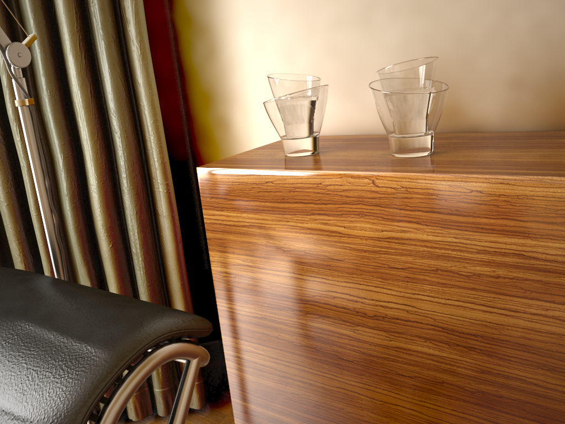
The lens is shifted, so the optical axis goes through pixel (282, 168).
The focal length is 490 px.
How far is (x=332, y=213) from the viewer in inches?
37.5

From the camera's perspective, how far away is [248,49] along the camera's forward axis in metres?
1.51

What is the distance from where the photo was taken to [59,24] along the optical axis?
1.41m

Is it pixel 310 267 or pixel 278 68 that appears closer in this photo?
pixel 310 267

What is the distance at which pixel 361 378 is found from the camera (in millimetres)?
1005

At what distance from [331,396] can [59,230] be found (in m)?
1.02

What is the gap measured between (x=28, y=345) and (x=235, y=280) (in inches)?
21.9

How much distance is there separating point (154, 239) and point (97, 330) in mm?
1004

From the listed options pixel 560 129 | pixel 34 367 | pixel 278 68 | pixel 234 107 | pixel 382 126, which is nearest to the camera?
pixel 34 367

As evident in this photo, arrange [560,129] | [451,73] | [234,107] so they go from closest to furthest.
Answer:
[560,129]
[451,73]
[234,107]

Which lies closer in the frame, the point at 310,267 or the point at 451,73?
the point at 310,267

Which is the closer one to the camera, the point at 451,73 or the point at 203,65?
the point at 451,73

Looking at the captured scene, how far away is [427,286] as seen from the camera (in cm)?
88

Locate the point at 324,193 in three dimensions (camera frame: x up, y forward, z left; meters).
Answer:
(-0.05, 0.95, -0.08)

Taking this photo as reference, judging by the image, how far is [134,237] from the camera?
1524mm

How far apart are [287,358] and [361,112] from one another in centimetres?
67

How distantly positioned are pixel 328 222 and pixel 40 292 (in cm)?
52

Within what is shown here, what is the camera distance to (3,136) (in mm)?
1474

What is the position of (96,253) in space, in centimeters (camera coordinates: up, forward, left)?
(-28, 159, 60)

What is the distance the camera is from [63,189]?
4.85 ft

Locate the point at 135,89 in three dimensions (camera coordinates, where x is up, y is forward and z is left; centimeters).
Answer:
(24, 149, 45)

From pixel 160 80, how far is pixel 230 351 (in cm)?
94

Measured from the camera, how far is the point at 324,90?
3.57 feet
